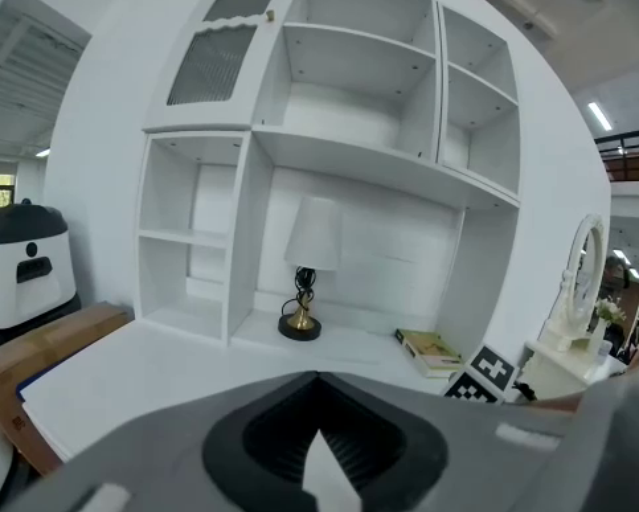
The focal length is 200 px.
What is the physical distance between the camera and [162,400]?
0.233m

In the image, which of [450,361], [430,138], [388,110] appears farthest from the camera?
[388,110]

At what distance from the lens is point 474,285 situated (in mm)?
536

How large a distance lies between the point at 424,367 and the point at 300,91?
937 millimetres

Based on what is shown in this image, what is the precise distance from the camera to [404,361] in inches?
20.08

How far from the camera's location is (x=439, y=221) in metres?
0.656

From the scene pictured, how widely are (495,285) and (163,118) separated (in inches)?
37.49

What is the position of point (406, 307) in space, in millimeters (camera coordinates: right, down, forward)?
(325, 188, 691)

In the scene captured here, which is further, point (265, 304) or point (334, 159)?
point (265, 304)

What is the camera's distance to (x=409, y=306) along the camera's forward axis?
2.267 ft

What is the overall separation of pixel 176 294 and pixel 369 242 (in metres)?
0.685

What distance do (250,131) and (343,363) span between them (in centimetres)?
58.1

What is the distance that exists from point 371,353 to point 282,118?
77.0 cm

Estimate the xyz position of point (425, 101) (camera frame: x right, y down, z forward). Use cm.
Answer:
(27.3, -40.7, 42.1)

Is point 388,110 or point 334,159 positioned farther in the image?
point 388,110

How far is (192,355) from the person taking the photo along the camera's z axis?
14.58 inches

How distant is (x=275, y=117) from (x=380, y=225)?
1.523 feet

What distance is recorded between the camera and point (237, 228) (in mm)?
419

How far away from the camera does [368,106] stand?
59.2 centimetres

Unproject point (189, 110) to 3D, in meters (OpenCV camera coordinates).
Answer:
(-0.285, -0.334, 0.351)

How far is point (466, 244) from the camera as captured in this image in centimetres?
60.6

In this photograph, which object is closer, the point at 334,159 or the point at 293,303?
the point at 334,159

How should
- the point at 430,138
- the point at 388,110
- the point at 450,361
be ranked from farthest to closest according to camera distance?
1. the point at 388,110
2. the point at 450,361
3. the point at 430,138
